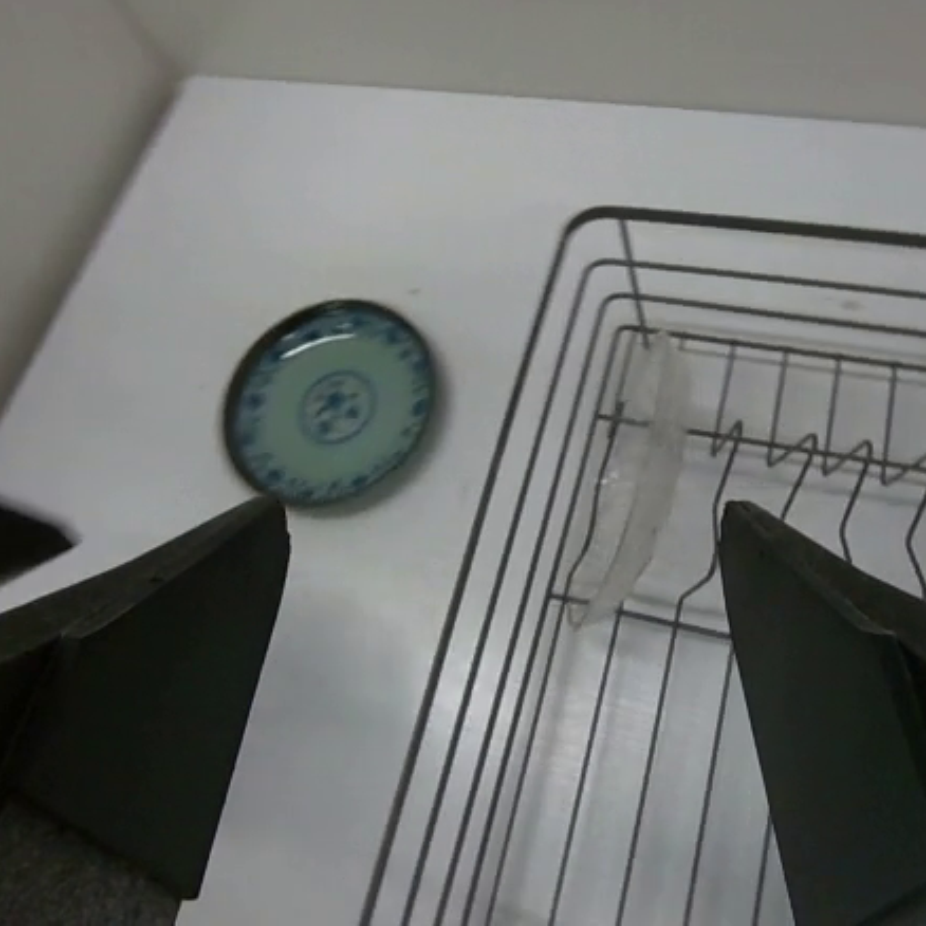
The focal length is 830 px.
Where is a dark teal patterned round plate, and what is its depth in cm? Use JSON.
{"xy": [328, 406], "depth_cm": 55.3}
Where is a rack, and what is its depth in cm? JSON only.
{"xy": [891, 377], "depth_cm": 48.9}
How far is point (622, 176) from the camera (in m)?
0.587
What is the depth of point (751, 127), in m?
0.582
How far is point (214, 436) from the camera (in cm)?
56.4
